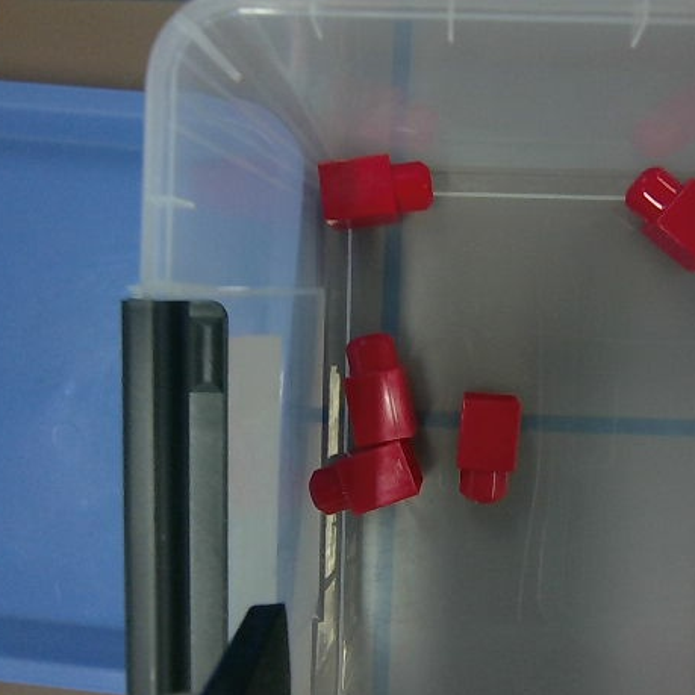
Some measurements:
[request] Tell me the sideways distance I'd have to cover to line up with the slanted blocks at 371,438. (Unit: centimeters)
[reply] Should be 5.1 centimeters to the left.
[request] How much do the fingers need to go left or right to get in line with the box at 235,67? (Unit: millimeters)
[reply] Close to 87 millimeters to the left.
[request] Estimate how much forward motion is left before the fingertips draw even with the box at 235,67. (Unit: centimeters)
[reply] The box at 235,67: 10.6 centimeters.
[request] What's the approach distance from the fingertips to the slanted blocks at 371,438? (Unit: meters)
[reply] 0.205 meters along the approach axis.
